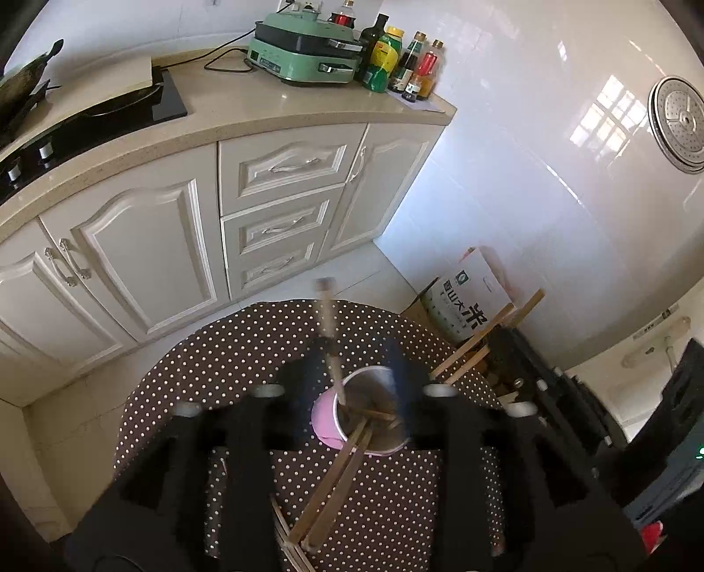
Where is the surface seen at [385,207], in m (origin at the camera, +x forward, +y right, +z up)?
(1.141, 0.137, 0.282)

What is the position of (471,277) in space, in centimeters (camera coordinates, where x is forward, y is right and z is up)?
(87.9, 40.5, -1.8)

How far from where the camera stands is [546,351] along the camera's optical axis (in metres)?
0.873

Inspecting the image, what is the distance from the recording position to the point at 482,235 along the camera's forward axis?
0.949 metres

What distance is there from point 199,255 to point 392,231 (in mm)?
914

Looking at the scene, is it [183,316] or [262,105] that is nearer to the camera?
[262,105]

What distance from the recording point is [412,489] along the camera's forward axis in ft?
0.821

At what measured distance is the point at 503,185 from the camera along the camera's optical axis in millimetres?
807

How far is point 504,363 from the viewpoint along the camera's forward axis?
0.430 ft

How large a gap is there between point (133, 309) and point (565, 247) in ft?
4.471

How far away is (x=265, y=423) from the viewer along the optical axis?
2.73 inches

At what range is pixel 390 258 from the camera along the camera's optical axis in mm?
1400

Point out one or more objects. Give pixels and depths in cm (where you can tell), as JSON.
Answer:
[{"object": "green appliance", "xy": [304, 55], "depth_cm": 49.7}, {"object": "round brown polka-dot table", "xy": [220, 370], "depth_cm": 27.3}, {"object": "rice bag", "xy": [467, 299], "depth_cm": 91.4}, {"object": "pink cup", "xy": [326, 418], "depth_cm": 22.4}, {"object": "blurred chopstick", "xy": [329, 326]}, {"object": "black hob", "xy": [88, 123]}]

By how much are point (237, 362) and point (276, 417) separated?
0.243m

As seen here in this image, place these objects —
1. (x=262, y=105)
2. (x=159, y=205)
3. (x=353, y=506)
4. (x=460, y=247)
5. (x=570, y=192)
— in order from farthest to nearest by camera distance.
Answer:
(x=460, y=247) → (x=570, y=192) → (x=262, y=105) → (x=159, y=205) → (x=353, y=506)

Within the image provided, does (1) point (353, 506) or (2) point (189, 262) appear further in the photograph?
(2) point (189, 262)

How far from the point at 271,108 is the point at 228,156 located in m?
0.136

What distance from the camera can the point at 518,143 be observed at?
699mm
